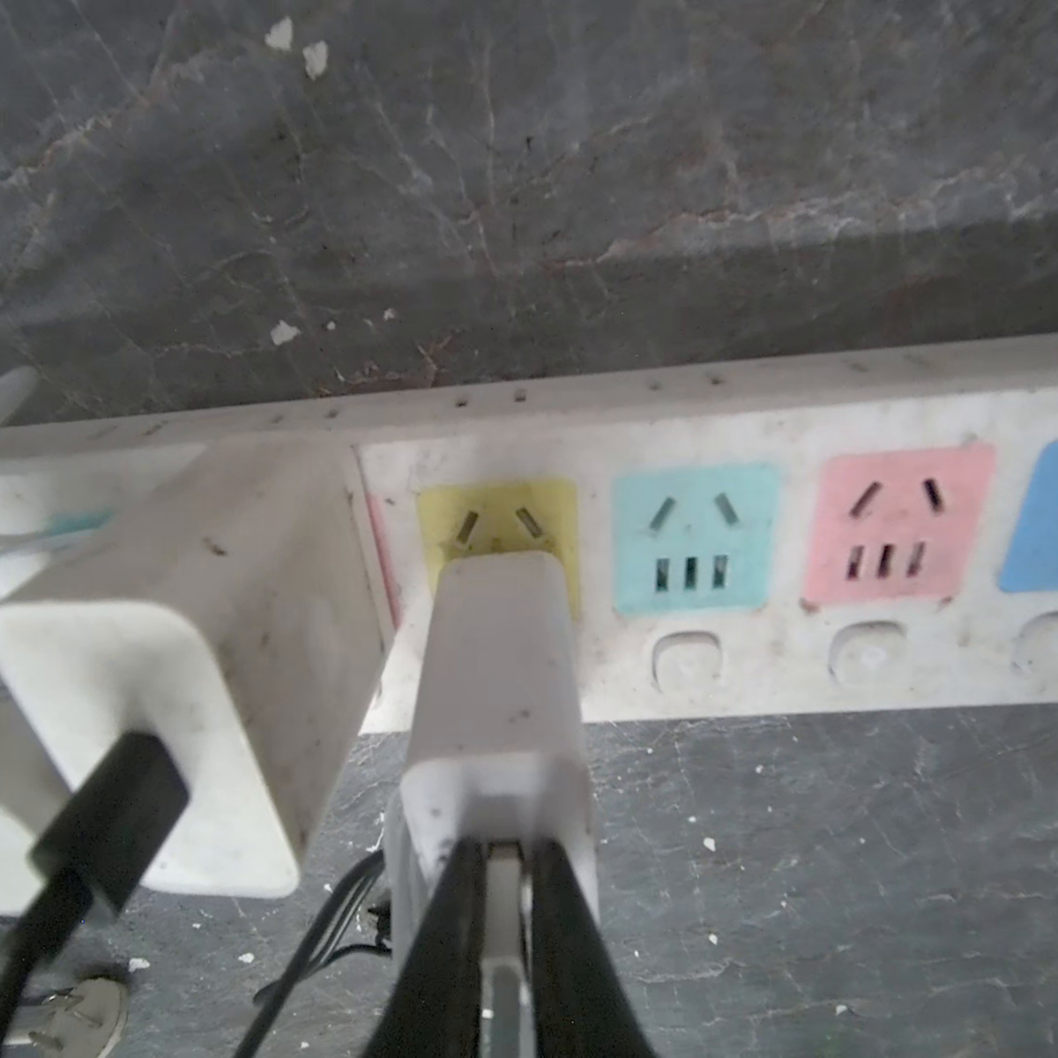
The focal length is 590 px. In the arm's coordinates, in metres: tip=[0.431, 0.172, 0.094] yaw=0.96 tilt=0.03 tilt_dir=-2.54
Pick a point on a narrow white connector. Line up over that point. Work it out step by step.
Narrow white connector: at (497, 924)
Going straight down, the gripper lands at: (517, 868)
Offset right in the picture ≈ -0.002 m
Offset up in the picture ≈ 0.010 m (as if seen from straight overhead; perspective puts the point's pixel below the landing spot)
Picture right, in the arm's axes = (cos(yaw), sin(yaw)) = (cos(0.96), sin(0.96)) = (0.574, 0.819)
Picture up, in the arm's axes = (-sin(yaw), cos(yaw)) = (-0.819, 0.574)
Move = offset right * picture right + offset up * picture up = -0.002 * (0.574, 0.819) + 0.010 * (-0.819, 0.574) = (-0.009, 0.004) m
Goal = tip + move = (0.431, 0.172) + (-0.009, 0.004) = (0.422, 0.176) m
Distance to move = sqrt((-0.009)^2 + 0.004^2) = 0.010 m
Lined up to begin with (within 0.02 m)? 0.010 < 0.02, so yes
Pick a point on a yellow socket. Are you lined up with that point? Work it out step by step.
Yellow socket: at (555, 512)
Going straight down, the gripper lands at: (517, 868)
Offset right in the picture ≈ 0.006 m
Offset up in the picture ≈ 0.035 m
Picture right, in the arm's axes = (cos(yaw), sin(yaw)) = (cos(0.96), sin(0.96)) = (0.574, 0.819)
Picture up, in the arm's axes = (-sin(yaw), cos(yaw)) = (-0.819, 0.574)
Move = offset right * picture right + offset up * picture up = 0.006 * (0.574, 0.819) + 0.035 * (-0.819, 0.574) = (-0.025, 0.025) m
Goal = tip + move = (0.431, 0.172) + (-0.025, 0.025) = (0.406, 0.197) m
Distance to move = sqrt((-0.025)^2 + 0.025^2) = 0.035 m
Lined up (within 0.02 m)? 0.035 >= 0.02, so no
